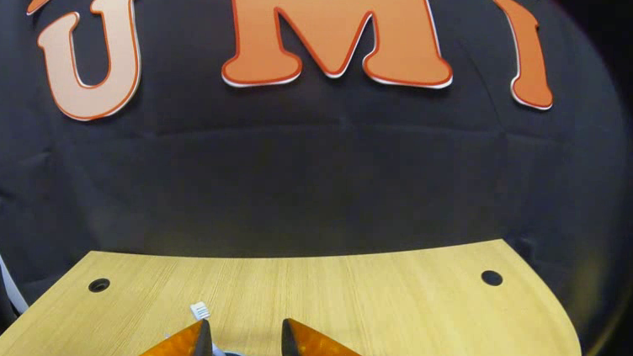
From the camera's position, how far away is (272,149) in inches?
18.08

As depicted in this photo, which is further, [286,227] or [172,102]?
[286,227]

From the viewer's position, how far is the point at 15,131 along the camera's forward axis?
32.0cm

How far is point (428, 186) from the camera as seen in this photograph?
0.503 metres

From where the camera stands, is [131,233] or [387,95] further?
[131,233]

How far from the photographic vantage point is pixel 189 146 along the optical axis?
0.445 m

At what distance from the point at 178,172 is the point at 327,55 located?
1.192ft

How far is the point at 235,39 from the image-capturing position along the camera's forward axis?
1.218 feet

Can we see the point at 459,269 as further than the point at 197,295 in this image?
Yes

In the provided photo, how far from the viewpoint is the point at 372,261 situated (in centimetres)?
54.3

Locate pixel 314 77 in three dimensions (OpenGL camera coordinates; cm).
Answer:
(0.6, 18.2, -41.0)

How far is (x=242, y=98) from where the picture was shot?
0.417 m

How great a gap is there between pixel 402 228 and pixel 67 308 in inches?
28.67

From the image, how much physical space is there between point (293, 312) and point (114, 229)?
1.615 ft

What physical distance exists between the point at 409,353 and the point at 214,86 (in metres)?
0.560

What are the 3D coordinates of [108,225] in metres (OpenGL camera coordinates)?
(-0.507, -0.124, -0.510)

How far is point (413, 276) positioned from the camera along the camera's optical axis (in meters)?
0.484

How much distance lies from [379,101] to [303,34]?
170 millimetres

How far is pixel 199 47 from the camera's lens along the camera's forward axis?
1.216ft

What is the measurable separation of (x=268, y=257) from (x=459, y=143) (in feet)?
1.580

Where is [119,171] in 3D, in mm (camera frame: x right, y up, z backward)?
(-408, 28, -457)
